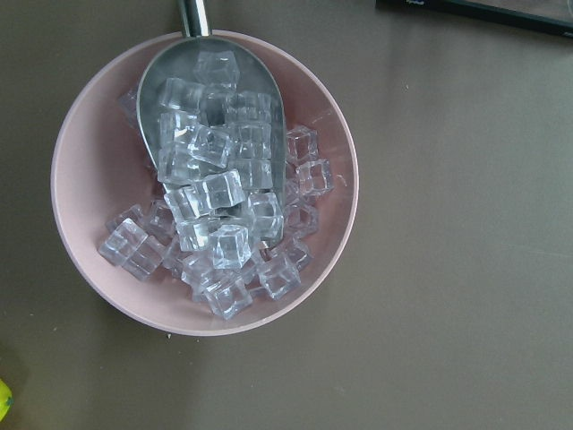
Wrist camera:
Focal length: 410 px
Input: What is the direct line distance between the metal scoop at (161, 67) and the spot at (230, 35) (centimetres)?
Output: I get 5 centimetres.
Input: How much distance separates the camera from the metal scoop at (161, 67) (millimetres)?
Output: 266 millimetres.
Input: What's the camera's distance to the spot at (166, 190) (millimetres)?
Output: That's 285 millimetres.
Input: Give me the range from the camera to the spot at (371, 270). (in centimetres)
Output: I'd say 37 centimetres.
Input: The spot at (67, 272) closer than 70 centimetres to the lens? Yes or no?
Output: yes
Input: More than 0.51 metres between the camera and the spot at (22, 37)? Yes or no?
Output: no
